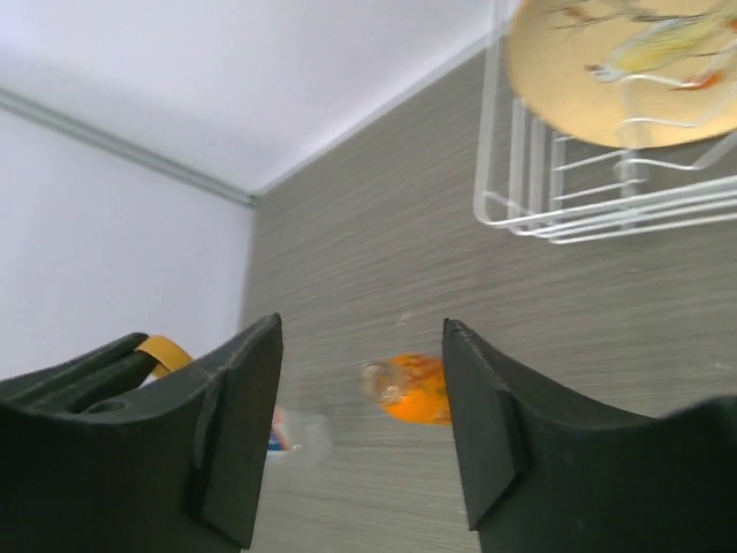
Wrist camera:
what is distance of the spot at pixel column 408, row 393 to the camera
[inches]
around 15.1 inches
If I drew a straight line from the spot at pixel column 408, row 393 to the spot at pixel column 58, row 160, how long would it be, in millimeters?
around 735 millimeters
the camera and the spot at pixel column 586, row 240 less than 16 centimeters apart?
no
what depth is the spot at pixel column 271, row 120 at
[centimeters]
around 76.7 centimeters
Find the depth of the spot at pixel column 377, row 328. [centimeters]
around 57.3 centimeters
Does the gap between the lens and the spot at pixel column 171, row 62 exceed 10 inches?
yes
